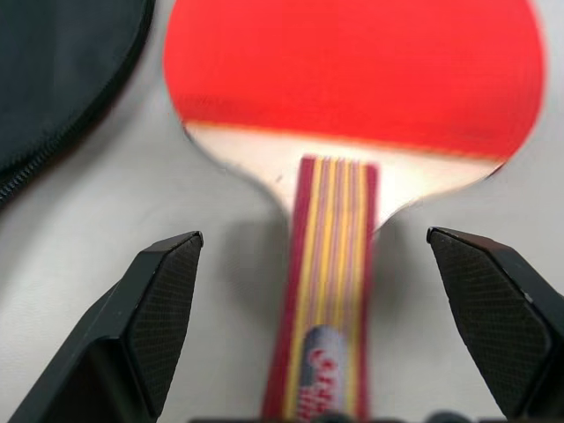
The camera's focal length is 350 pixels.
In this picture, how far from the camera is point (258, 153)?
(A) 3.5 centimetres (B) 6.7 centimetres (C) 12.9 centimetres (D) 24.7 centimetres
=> (C) 12.9 centimetres
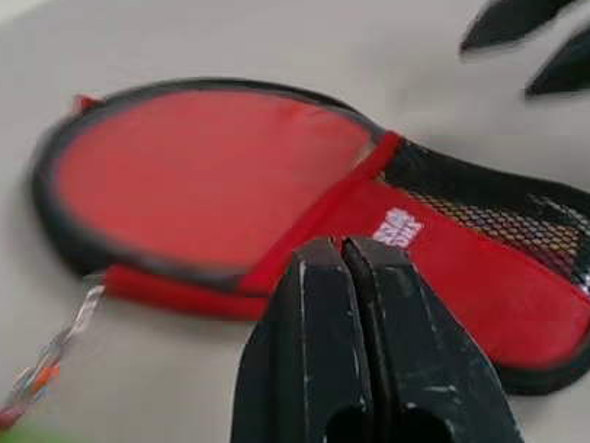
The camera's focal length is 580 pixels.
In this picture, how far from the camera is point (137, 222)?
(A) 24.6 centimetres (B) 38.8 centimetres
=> (A) 24.6 centimetres
